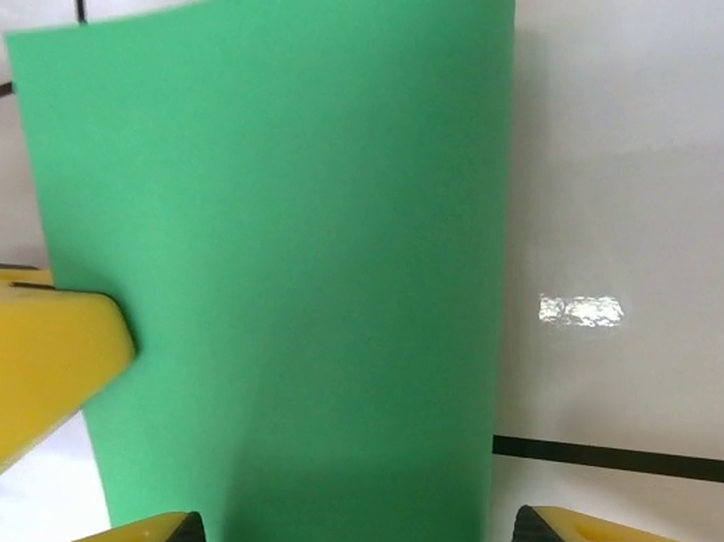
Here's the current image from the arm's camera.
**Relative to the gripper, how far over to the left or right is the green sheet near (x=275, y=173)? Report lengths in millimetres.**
Best guess: 14 mm to the left.

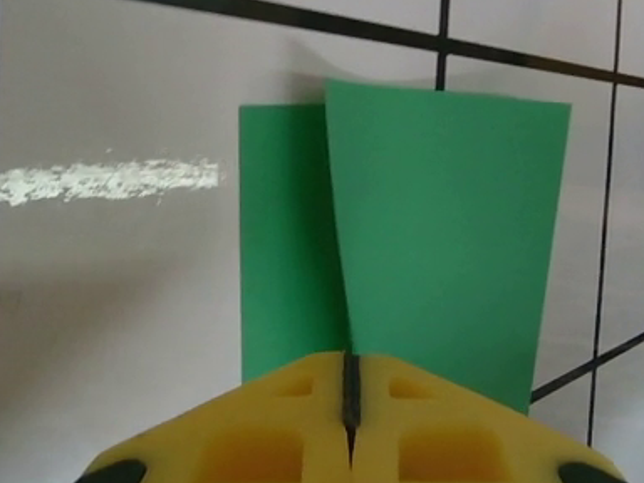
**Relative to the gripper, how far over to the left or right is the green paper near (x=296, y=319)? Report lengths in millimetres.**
Best guess: 11 mm to the left.

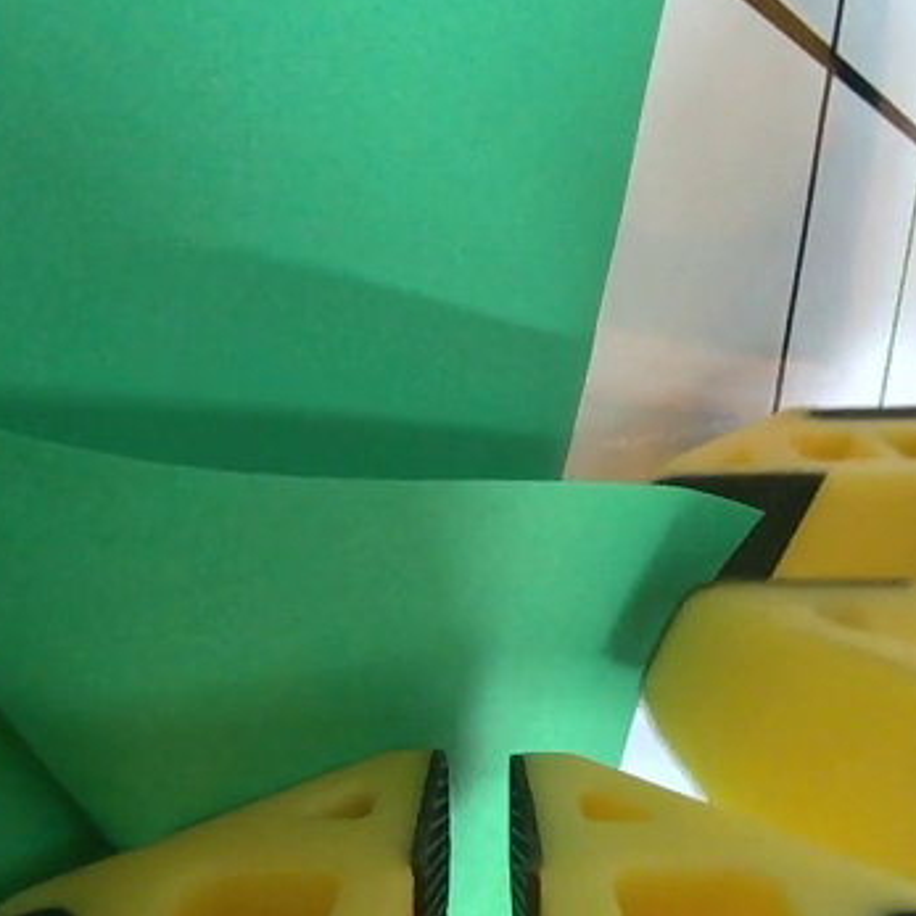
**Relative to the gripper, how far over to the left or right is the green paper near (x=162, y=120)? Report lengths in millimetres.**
Best guess: 22 mm to the left.

